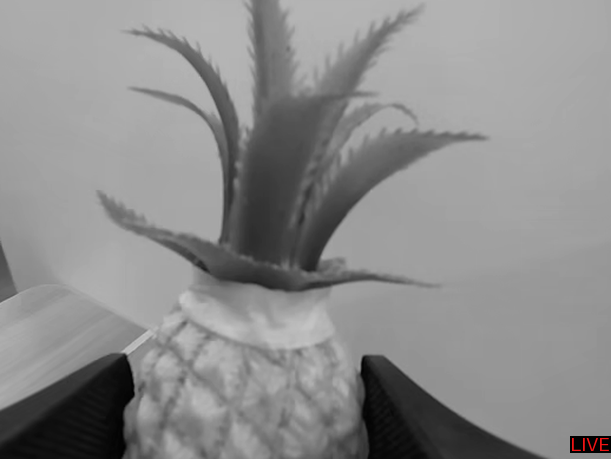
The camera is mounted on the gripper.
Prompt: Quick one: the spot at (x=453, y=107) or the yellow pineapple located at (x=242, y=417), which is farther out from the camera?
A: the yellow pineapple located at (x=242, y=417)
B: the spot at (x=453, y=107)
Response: B

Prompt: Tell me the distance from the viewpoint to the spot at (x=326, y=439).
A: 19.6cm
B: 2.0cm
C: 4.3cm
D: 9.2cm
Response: D

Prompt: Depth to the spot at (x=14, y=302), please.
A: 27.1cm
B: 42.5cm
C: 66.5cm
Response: C

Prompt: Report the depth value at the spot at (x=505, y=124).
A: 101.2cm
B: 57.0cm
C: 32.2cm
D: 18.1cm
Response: C

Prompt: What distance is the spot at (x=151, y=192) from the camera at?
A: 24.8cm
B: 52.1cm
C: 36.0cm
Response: B

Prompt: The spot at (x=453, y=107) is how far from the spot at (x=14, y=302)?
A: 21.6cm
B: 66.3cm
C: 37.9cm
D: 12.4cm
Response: B

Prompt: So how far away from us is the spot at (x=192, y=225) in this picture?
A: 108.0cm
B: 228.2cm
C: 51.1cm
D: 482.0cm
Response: C

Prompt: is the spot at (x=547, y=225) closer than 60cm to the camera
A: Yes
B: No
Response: A

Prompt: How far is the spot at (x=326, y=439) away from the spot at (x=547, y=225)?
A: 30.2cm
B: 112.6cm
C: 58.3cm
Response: A

